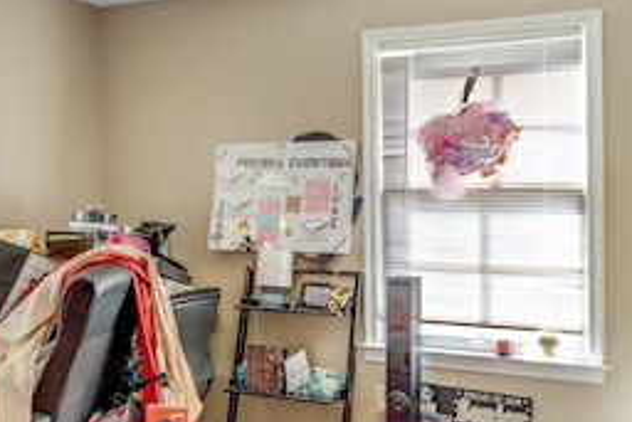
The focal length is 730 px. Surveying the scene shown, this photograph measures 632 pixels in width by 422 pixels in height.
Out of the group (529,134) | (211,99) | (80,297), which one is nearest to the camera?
(80,297)

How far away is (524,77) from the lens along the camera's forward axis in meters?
3.20

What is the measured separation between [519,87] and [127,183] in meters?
2.22

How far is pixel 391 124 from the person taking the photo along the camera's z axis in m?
3.49

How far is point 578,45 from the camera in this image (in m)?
3.08

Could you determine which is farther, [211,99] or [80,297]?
[211,99]

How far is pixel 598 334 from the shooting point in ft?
10.0

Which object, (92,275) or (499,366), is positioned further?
(499,366)

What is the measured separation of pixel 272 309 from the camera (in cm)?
357

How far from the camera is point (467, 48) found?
329cm

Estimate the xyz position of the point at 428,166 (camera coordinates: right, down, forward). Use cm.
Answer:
(53, -21, 338)

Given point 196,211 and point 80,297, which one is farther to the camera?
point 196,211

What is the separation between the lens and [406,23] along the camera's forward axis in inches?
134

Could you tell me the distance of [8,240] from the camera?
323cm

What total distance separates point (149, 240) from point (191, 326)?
564 millimetres

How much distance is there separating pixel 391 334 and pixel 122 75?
2.13 meters

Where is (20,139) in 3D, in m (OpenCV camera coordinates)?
(-1.45, -0.37, 3.74)

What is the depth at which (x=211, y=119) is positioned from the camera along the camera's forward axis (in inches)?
153

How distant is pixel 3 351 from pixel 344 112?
1825 millimetres

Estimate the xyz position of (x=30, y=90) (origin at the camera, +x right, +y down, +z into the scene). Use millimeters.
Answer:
(-1433, -625, 3796)

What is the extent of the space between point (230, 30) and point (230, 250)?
115cm

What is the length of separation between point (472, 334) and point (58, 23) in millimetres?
2679

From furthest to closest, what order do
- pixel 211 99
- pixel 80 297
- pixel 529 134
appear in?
pixel 211 99
pixel 529 134
pixel 80 297
